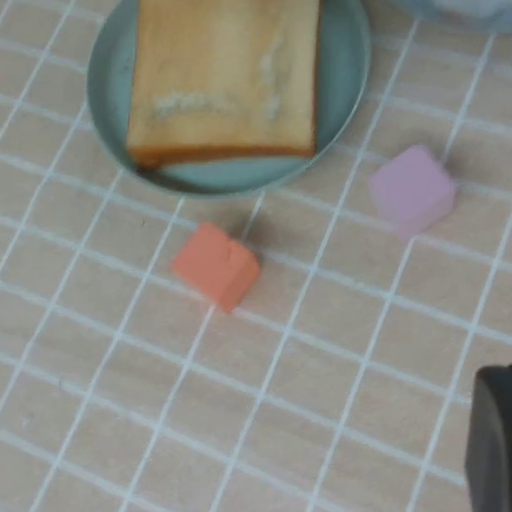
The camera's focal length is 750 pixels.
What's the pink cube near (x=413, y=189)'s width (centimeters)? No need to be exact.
Approximately 5 centimeters.
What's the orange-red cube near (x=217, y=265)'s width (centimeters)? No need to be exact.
Approximately 5 centimeters.
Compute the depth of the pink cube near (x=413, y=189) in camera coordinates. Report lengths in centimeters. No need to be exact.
Approximately 43 centimeters.
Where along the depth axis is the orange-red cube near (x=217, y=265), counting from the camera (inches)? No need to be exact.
Approximately 17 inches.
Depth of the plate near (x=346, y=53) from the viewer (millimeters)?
Approximately 503 millimeters.
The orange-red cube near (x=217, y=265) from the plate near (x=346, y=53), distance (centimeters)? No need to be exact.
Approximately 17 centimeters.
